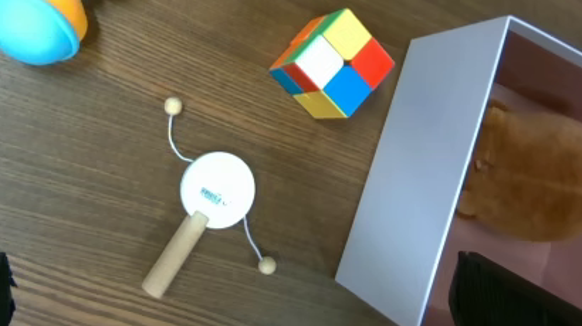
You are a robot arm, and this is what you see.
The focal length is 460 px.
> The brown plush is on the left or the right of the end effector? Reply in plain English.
To bring the tool in line with the brown plush, nudge it right.
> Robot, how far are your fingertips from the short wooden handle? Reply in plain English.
The straight-line distance between the gripper tips and the short wooden handle is 20.5 cm.
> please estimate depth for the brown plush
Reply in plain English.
The z-distance from the camera to the brown plush is 29.6 cm.
